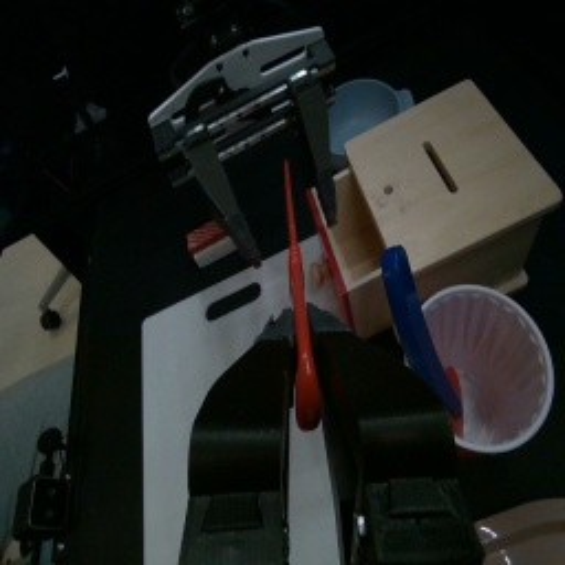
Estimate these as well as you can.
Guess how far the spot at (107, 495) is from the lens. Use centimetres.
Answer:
39.5 centimeters
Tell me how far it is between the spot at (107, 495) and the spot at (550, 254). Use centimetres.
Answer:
54.0 centimeters
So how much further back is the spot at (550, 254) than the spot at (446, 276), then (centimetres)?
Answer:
6.1 centimeters
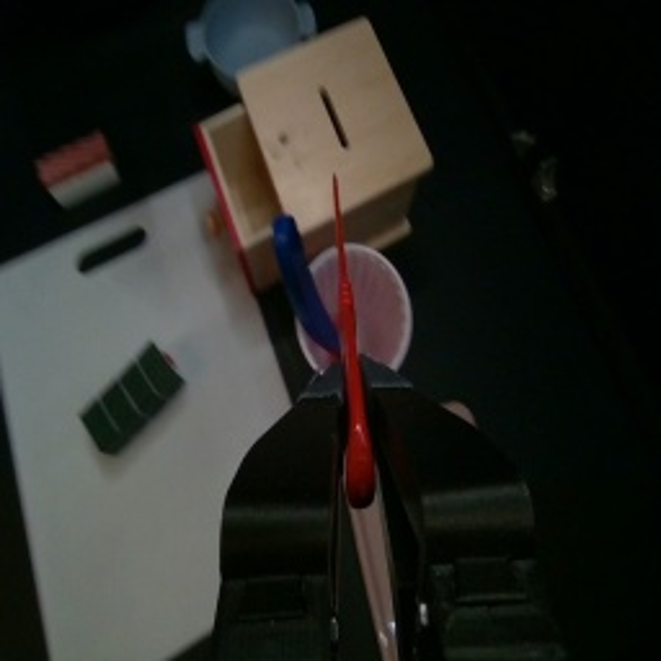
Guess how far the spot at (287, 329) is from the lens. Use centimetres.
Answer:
44.9 centimeters
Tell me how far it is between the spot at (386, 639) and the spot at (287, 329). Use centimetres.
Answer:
24.8 centimeters
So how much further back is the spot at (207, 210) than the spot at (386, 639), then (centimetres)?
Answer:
13.0 centimeters
